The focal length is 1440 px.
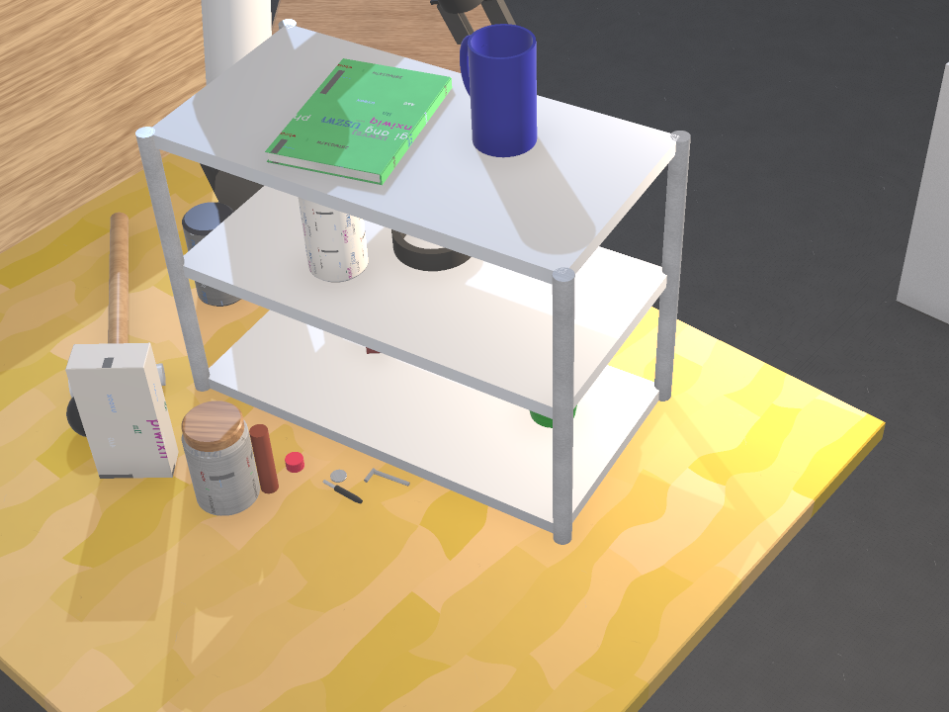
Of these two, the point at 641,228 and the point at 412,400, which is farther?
the point at 641,228

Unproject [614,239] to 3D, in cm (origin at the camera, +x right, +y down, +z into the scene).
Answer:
(28.8, -23.9, 296.3)

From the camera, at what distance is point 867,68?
3.406 metres

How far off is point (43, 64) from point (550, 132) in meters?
0.835

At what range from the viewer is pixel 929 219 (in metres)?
2.626

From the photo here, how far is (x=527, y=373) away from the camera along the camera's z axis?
144.6 centimetres

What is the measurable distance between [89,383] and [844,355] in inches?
62.94

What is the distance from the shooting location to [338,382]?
66.88 inches

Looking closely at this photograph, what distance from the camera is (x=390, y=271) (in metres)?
1.574

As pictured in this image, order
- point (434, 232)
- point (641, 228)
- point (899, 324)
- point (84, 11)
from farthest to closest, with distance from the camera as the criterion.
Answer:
point (641, 228) > point (899, 324) > point (84, 11) > point (434, 232)

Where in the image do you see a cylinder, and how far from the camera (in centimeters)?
[264,458], 155.6 centimeters

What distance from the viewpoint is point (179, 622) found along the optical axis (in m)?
1.469

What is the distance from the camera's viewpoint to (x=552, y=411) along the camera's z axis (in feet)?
4.637

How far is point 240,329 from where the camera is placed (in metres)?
1.800

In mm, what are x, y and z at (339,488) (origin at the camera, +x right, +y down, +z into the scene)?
(-149, 146, 1587)

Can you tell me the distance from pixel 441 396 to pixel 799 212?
5.098ft

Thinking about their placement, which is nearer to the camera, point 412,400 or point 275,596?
point 275,596

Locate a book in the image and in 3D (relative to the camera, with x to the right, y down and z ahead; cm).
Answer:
(360, 121), at (-11.6, -23.8, 145.9)

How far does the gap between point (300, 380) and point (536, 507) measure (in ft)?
1.130
